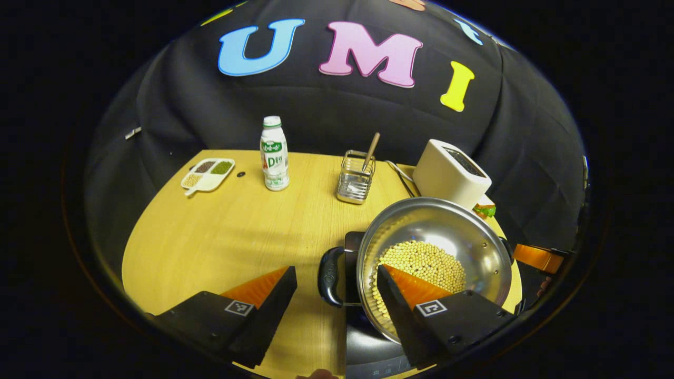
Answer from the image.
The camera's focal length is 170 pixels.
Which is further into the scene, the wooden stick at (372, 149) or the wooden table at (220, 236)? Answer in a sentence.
Of the wooden stick at (372, 149) and the wooden table at (220, 236), the one farther from the camera is the wooden stick.
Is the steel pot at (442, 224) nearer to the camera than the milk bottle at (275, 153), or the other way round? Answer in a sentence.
Of the milk bottle at (275, 153) and the steel pot at (442, 224), nearest the camera position is the steel pot.
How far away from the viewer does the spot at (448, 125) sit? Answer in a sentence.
The spot at (448, 125) appears at a camera distance of 607 mm.
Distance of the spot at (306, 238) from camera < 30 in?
Yes.
